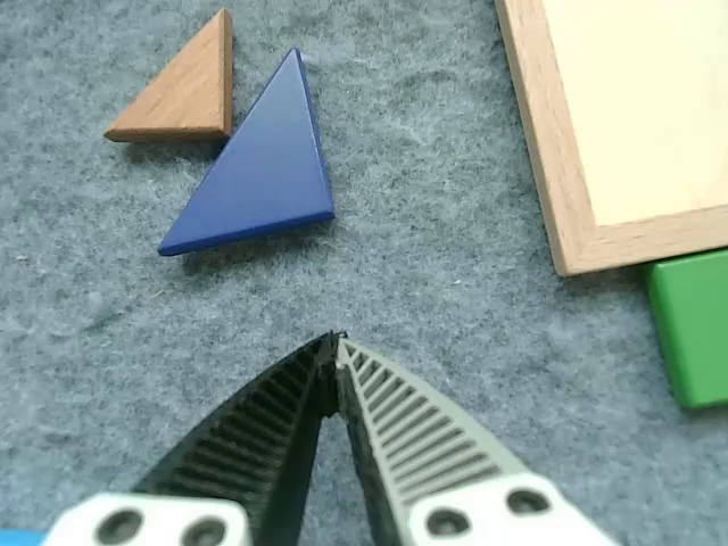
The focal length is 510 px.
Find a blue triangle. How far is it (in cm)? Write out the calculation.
Location: (266, 184)
Endpoints: (224, 149), (328, 219)
Apparent span = √((328 - 224)² + (219 - 149)²) = 125 px
Physical span ≈ 3.3 cm
Depth = focal length · physical span / apparent span = 510 · 3.3 / 125 = 13.5 cm
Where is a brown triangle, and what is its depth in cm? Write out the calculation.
Location: (185, 105)
Endpoints: (162, 70), (230, 133)
Apparent span = √((230 - 162)² + (133 - 70)²) = 93 px
Physical span ≈ 2.5 cm
Depth = focal length · physical span / apparent span = 510 · 2.5 / 93 = 13.7 cm
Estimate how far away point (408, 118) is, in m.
0.140
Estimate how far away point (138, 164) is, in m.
0.147
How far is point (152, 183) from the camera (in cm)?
14.7
